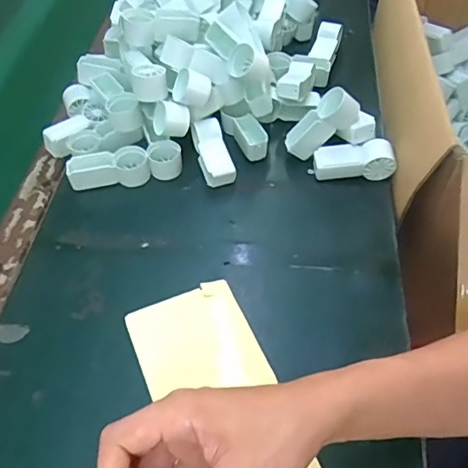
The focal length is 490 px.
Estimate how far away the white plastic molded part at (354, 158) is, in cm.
58.5
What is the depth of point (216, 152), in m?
0.579
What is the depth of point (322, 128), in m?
0.565
